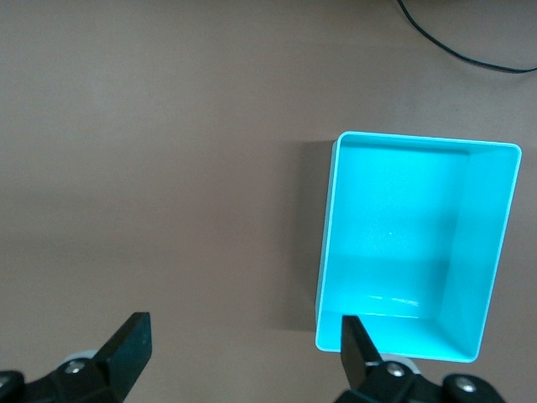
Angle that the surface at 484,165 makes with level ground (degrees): 89
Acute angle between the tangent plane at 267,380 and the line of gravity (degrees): 90
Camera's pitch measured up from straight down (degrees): 10
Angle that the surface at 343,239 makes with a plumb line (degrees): 90
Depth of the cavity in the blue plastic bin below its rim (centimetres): 9.5
